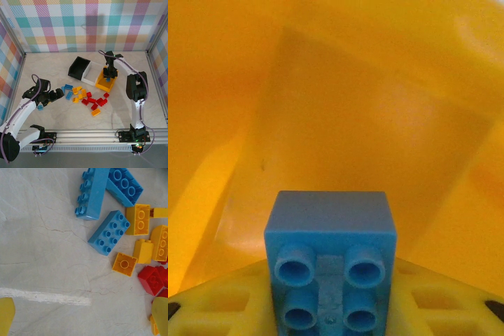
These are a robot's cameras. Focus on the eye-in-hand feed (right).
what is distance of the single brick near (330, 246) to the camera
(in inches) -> 2.7 in
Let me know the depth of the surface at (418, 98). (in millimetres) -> 118 mm
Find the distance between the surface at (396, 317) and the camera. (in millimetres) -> 64 mm
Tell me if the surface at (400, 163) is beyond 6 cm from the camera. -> Yep
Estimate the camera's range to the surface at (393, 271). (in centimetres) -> 7.1 cm
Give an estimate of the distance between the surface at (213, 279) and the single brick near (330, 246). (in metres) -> 0.034 m
